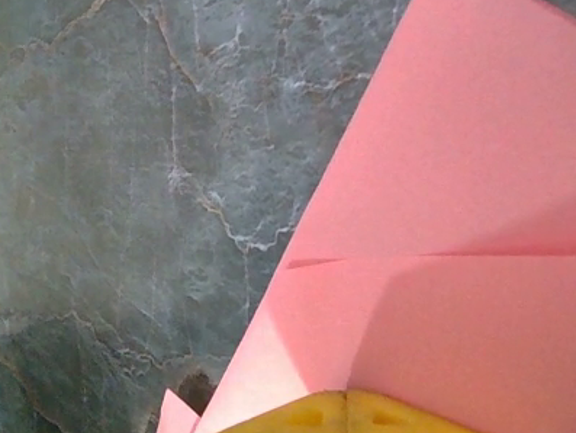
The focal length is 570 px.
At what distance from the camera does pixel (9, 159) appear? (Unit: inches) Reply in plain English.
Looking through the camera, pixel (9, 159) is about 7.5 inches away.
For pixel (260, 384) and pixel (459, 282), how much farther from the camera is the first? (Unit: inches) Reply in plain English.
Measured from the camera, pixel (260, 384) sits behind pixel (459, 282) by 1.1 inches.
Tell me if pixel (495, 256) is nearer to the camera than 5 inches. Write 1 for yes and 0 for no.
1
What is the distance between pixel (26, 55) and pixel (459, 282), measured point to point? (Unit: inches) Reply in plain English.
The Euclidean distance from pixel (26, 55) to pixel (459, 282) measures 6.0 inches.
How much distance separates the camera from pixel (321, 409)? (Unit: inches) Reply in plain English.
The camera's distance to pixel (321, 409) comes out to 3.3 inches.
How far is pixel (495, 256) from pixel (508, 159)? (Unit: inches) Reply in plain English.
The distance from pixel (495, 256) to pixel (508, 159) is 0.5 inches.
